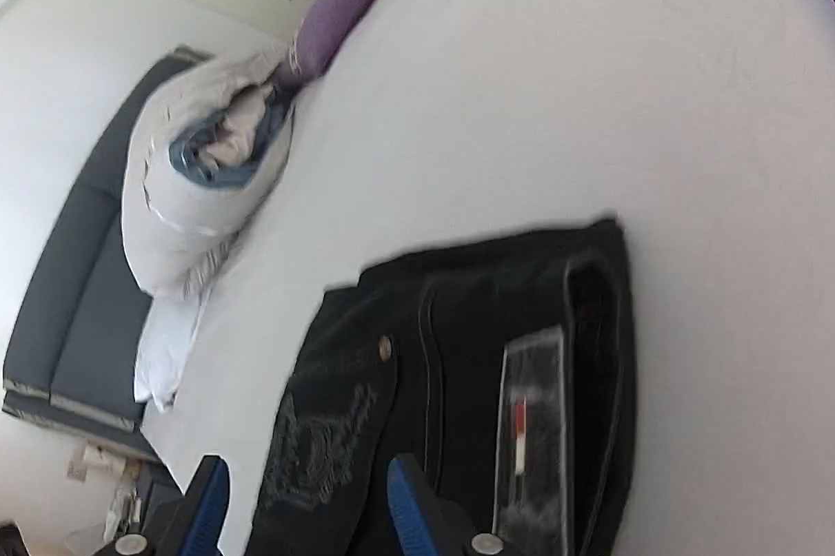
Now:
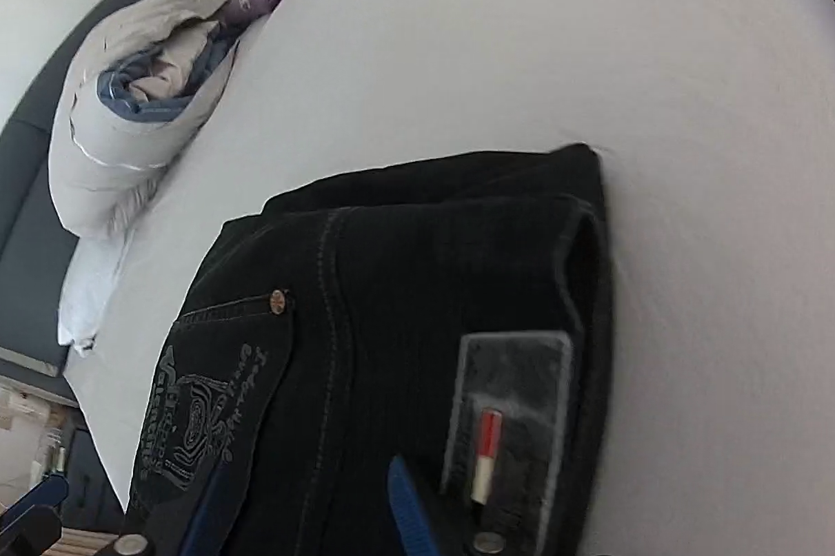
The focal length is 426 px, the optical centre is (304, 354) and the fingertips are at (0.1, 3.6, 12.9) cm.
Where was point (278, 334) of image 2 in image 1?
[386, 375]
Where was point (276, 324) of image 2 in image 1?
[384, 368]
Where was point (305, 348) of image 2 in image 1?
[407, 385]
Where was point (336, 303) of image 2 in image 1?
[431, 347]
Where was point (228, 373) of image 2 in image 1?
[344, 411]
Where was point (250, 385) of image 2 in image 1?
[365, 418]
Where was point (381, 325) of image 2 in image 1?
[464, 356]
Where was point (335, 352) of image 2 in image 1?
[430, 379]
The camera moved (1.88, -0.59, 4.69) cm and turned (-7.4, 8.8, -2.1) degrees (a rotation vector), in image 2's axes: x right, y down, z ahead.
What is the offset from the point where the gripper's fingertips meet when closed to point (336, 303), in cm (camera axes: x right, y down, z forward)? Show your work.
In image 1: (431, 347)
Lens distortion: too large to triangulate
Depth ≈ 16.2 cm
Right of the camera = (x − centre x) × depth / focal length = (336 − 304) × 16.2 / 426 = 1.2 cm
Down from the camera = (y − centre y) × depth / focal length = (303 − 354) × 16.2 / 426 = -1.9 cm
From the fingertips = (right, down, depth) − fingertips = (1.2, -1.9, 16.2) − (0.1, 3.6, 12.9) = (1.1, -5.5, 3.3) cm
Is that point where the fingertips would close? no
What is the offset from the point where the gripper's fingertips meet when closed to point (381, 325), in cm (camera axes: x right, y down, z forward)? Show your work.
In image 1: (464, 356)
Lens distortion: too large to triangulate
Depth ≈ 14.6 cm
Right of the camera = (x − centre x) × depth / focal length = (381 − 304) × 14.6 / 426 = 2.6 cm
Down from the camera = (y − centre y) × depth / focal length = (325 − 354) × 14.6 / 426 = -1.0 cm
From the fingertips = (right, down, depth) − fingertips = (2.6, -1.0, 14.6) − (0.1, 3.6, 12.9) = (2.5, -4.6, 1.7) cm
Is that point where the fingertips would close? no
